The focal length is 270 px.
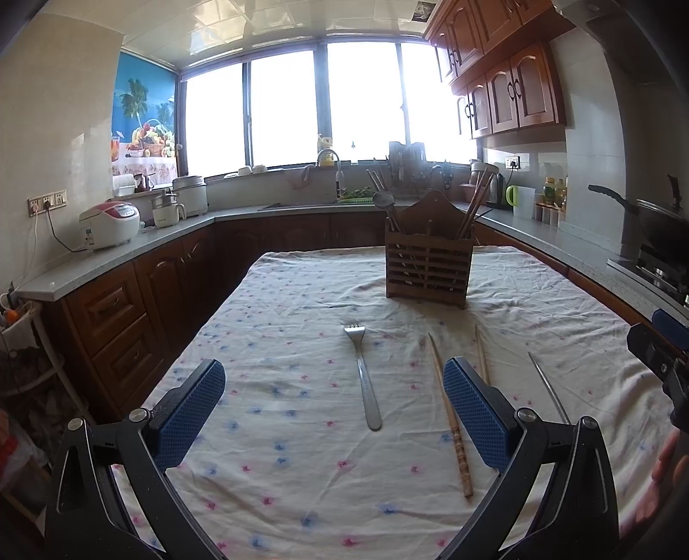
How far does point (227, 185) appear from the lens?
194.3cm

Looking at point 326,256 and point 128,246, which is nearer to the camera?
point 326,256

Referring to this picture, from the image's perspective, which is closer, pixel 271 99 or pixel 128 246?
pixel 128 246

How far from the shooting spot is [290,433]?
0.683ft

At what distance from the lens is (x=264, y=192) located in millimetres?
1929

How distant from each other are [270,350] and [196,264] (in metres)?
1.18

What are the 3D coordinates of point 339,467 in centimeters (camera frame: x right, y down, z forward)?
(0.7, 14.6, 17.4)

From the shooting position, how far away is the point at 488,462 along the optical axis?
0.06 metres

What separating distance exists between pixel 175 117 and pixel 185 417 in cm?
267.2

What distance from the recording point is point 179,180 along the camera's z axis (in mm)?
1571

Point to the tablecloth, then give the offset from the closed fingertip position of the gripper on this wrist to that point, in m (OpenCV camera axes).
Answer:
(280, 474), offset (-0.040, 0.116, 0.037)

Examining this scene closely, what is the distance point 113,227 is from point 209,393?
1.24 m

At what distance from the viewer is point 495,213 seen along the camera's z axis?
46.30 inches

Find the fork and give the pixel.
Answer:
(365, 379)

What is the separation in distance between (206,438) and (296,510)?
110 mm

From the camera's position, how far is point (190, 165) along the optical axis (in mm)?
2044

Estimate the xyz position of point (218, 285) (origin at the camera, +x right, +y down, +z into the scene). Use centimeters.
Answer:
(-69.6, 1.7, 155.1)

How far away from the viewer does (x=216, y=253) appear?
151.5cm

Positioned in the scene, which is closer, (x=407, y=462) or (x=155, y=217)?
(x=407, y=462)
